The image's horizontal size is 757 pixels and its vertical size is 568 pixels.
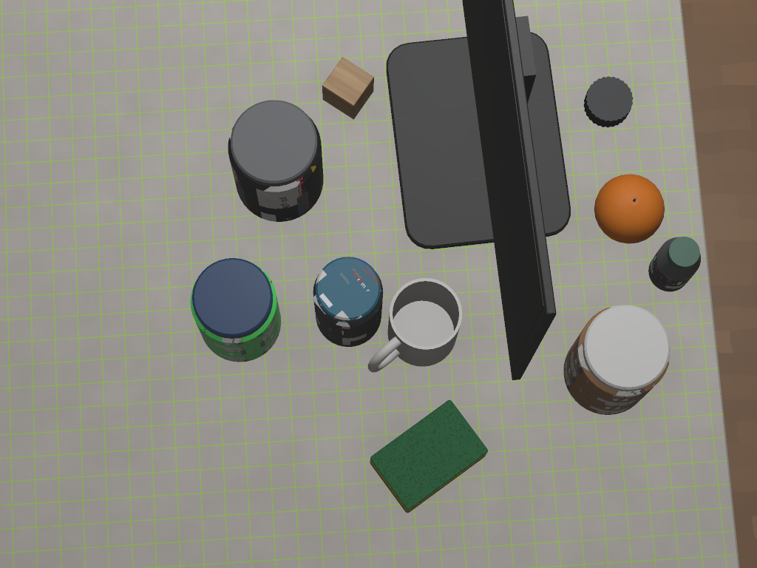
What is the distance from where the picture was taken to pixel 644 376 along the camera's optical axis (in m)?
1.681

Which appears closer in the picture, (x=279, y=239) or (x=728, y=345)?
(x=279, y=239)

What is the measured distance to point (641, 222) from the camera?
5.924ft

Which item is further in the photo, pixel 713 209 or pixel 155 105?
pixel 713 209

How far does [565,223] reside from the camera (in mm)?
1855

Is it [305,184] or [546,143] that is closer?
[305,184]

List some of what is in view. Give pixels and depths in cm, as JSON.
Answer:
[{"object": "monitor", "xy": [485, 157], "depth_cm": 177.6}, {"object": "jar", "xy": [348, 301], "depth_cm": 170.9}]

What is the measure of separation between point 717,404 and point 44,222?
704 mm

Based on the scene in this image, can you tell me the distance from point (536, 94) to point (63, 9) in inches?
19.71

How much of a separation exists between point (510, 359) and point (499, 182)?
0.182 meters

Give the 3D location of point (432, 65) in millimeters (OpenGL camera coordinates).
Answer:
(56, 226, -1889)

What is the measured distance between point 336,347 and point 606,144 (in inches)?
13.78

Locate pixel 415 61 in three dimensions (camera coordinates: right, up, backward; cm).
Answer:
(3.9, 23.1, -188.9)

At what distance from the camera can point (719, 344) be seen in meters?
2.627

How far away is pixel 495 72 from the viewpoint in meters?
1.606

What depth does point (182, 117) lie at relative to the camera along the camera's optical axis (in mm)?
1884

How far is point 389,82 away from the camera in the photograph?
1.884 m

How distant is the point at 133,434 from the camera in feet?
5.952
